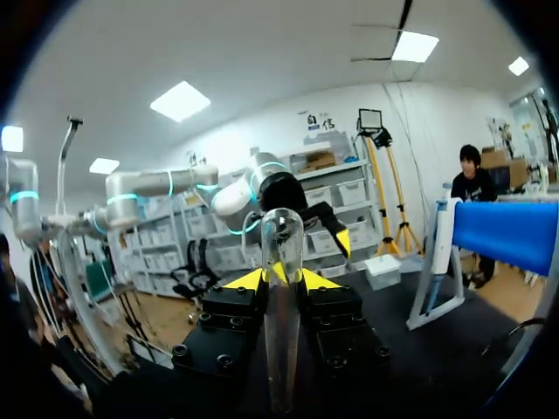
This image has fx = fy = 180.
How far into the scene is the spot at pixel (439, 185), counting from the camera, in m?
Estimated at 1.91m.
I'd like the distance from the camera to the spot at pixel (241, 271). (Unit: m)
That's 2.32m.
Which is further off, the spot at pixel (161, 135) or the spot at pixel (189, 136)?
That would be the spot at pixel (189, 136).
